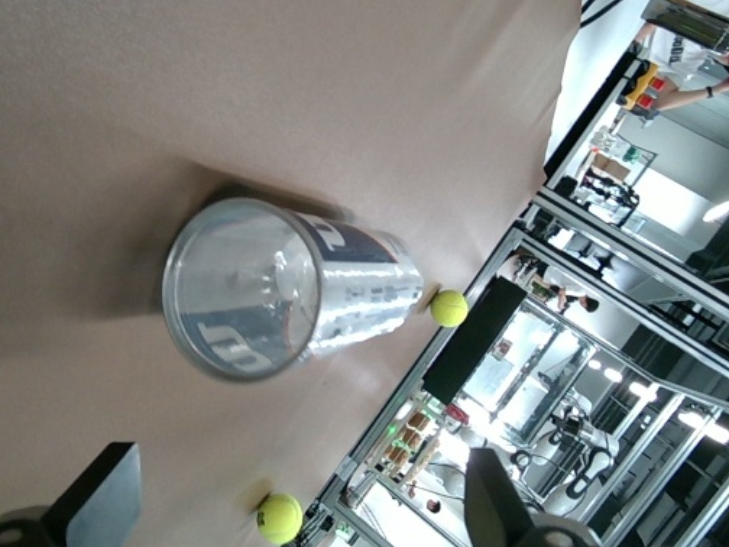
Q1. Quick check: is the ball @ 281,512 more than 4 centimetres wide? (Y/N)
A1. Y

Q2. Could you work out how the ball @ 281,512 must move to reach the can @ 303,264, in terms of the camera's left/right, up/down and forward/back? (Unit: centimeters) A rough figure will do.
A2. 7 centimetres to the right, then 35 centimetres up, then 57 centimetres back

